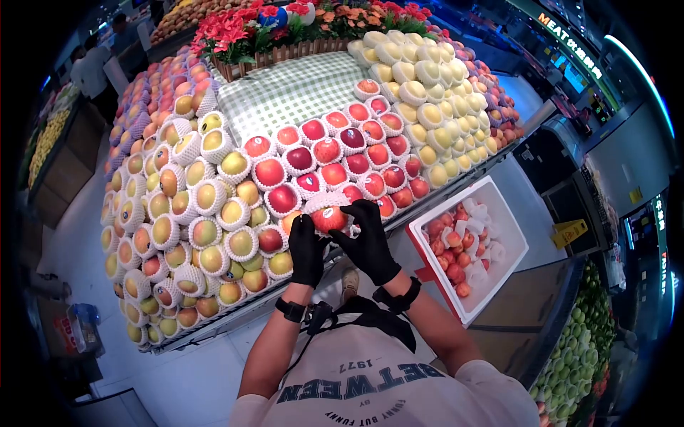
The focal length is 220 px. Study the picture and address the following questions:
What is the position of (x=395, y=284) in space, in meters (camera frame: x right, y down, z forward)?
(0.083, 0.116, 0.401)

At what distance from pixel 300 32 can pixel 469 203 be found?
109.1 centimetres

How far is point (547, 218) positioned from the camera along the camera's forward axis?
1.976 meters

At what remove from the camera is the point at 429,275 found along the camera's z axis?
0.793 m

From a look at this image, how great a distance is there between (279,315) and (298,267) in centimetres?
10.2

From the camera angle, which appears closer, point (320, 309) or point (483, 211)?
point (320, 309)

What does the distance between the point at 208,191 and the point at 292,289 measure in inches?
11.92

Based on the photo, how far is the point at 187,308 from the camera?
0.473m

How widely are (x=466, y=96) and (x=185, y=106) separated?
1.065m

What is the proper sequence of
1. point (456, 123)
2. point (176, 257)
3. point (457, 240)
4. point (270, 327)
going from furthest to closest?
point (457, 240), point (456, 123), point (176, 257), point (270, 327)

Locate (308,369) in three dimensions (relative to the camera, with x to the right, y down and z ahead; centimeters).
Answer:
(-7.5, 25.4, 31.8)

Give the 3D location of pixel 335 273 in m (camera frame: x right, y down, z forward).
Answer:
(-0.108, 0.338, 1.462)

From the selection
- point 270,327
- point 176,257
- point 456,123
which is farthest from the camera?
point 456,123

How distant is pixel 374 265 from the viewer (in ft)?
1.305

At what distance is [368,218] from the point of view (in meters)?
0.379

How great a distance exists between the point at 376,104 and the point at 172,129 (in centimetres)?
66.2

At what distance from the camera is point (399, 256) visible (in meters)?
0.922

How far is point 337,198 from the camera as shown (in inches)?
16.11

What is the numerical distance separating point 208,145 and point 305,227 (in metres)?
0.322

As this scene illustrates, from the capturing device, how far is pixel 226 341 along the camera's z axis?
52.23 inches

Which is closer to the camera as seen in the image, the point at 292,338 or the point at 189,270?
the point at 292,338

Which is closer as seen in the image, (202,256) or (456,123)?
(202,256)

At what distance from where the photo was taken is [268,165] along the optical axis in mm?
530
